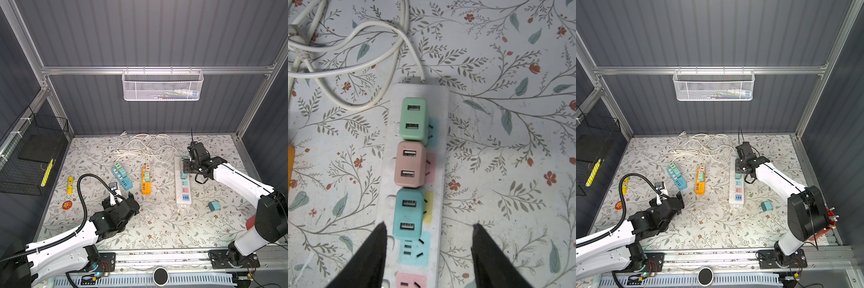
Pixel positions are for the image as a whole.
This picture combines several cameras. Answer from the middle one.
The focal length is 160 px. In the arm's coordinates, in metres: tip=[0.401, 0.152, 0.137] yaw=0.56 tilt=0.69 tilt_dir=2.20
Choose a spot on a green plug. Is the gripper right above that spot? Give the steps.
Green plug: pixel (413, 118)
Where the gripper would land: (432, 205)
Error right in the picture ≈ -0.017 m
Error up in the picture ≈ 0.082 m
Picture right, in the arm's axes = (cos(yaw), sin(yaw)) = (cos(0.56), sin(0.56)) = (0.847, 0.531)
Picture up, in the arm's axes = (-sin(yaw), cos(yaw)) = (-0.531, 0.847)
Move = error right × picture right + error up × picture up = -0.017 × (0.847, 0.531) + 0.082 × (-0.531, 0.847) = (-0.058, 0.060) m
New position = tip + move = (0.401, 0.152) + (-0.058, 0.060) = (0.343, 0.212) m
Distance to move = √((-0.058)² + 0.060²) = 0.083 m
Lined up (within 0.02 m)? 0.083 ≥ 0.02, so no
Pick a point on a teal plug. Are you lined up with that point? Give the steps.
Teal plug: pixel (408, 214)
Where the gripper would land: (432, 205)
Error right in the picture ≈ -0.020 m
Error up in the picture ≈ 0.000 m
Picture right, in the arm's axes = (cos(yaw), sin(yaw)) = (cos(0.56), sin(0.56)) = (0.847, 0.531)
Picture up, in the arm's axes = (-sin(yaw), cos(yaw)) = (-0.531, 0.847)
Move = error right × picture right + error up × picture up = -0.020 × (0.847, 0.531) + 0.000 × (-0.531, 0.847) = (-0.017, -0.011) m
New position = tip + move = (0.401, 0.152) + (-0.017, -0.011) = (0.384, 0.141) m
Distance to move = √((-0.017)² + (-0.011)²) = 0.02025 m
Lined up (within 0.02 m)? 0.02025 ≥ 0.02, so no
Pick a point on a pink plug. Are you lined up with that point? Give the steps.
Pink plug: pixel (409, 164)
Where the gripper would land: (432, 205)
Error right in the picture ≈ -0.019 m
Error up in the picture ≈ 0.041 m
Picture right, in the arm's axes = (cos(yaw), sin(yaw)) = (cos(0.56), sin(0.56)) = (0.847, 0.531)
Picture up, in the arm's axes = (-sin(yaw), cos(yaw)) = (-0.531, 0.847)
Move = error right × picture right + error up × picture up = -0.019 × (0.847, 0.531) + 0.041 × (-0.531, 0.847) = (-0.038, 0.025) m
New position = tip + move = (0.401, 0.152) + (-0.038, 0.025) = (0.363, 0.177) m
Distance to move = √((-0.038)² + 0.025²) = 0.045 m
Lined up (within 0.02 m)? 0.045 ≥ 0.02, so no
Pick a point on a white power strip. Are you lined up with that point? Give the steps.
White power strip: pixel (387, 159)
Where the gripper would land: (432, 205)
Error right in the picture ≈ -0.055 m
Error up in the picture ≈ 0.050 m
Picture right, in the arm's axes = (cos(yaw), sin(yaw)) = (cos(0.56), sin(0.56)) = (0.847, 0.531)
Picture up, in the arm's axes = (-sin(yaw), cos(yaw)) = (-0.531, 0.847)
Move = error right × picture right + error up × picture up = -0.055 × (0.847, 0.531) + 0.050 × (-0.531, 0.847) = (-0.073, 0.013) m
New position = tip + move = (0.401, 0.152) + (-0.073, 0.013) = (0.328, 0.165) m
Distance to move = √((-0.073)² + 0.013²) = 0.074 m
Lined up (within 0.02 m)? 0.074 ≥ 0.02, so no
